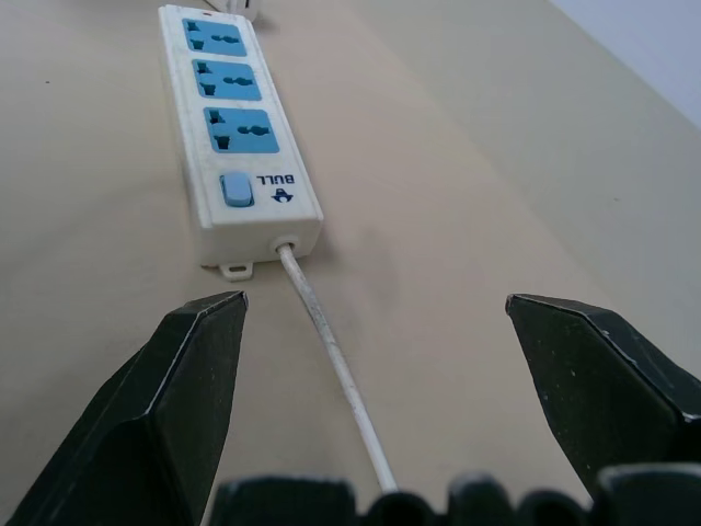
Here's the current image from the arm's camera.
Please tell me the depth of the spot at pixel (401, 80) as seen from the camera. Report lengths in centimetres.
about 39.5 centimetres
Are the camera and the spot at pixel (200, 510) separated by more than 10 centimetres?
no
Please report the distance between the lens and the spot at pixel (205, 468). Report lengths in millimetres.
about 73 millimetres
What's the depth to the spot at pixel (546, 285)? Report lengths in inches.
about 11.5 inches
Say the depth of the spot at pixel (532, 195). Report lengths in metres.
about 0.355 metres
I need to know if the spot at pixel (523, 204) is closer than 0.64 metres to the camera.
yes
